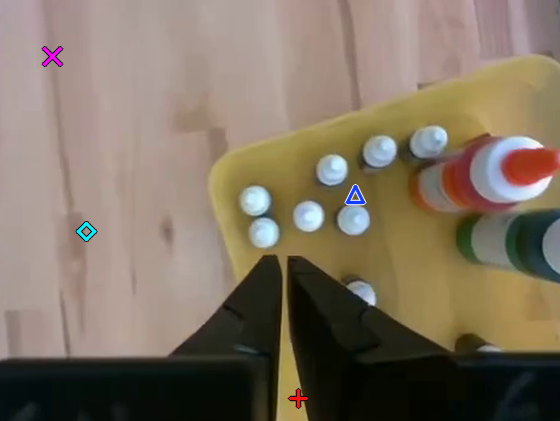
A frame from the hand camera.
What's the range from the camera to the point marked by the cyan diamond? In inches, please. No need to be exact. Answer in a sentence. Measured from the camera, the point marked by the cyan diamond is 11 in away.
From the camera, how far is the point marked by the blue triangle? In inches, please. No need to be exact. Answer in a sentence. In this image, the depth of the point marked by the blue triangle is roughly 10 in.
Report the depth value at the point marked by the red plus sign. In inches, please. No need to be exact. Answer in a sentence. Measured from the camera, the point marked by the red plus sign is 10 in away.
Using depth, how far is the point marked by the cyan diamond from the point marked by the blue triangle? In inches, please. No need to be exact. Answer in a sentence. A string stretched from the point marked by the cyan diamond to the point marked by the blue triangle would measure 7 in.
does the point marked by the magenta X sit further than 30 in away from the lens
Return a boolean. false
